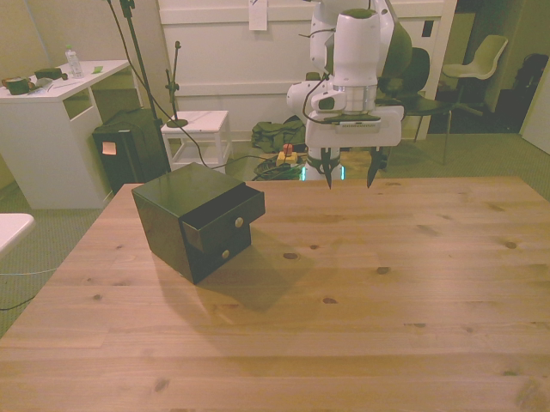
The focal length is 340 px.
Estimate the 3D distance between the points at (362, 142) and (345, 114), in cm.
7.0
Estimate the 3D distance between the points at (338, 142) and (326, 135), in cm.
2.8
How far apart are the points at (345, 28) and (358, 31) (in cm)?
2.4
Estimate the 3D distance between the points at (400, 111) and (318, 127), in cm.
16.9
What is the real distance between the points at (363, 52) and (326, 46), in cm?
10.4
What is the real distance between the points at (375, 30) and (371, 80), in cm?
8.3
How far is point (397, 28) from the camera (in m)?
0.685
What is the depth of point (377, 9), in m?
0.740
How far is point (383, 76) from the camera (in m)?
0.721
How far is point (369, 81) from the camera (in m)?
0.629
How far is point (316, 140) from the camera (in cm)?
70.3
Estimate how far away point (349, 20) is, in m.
0.595
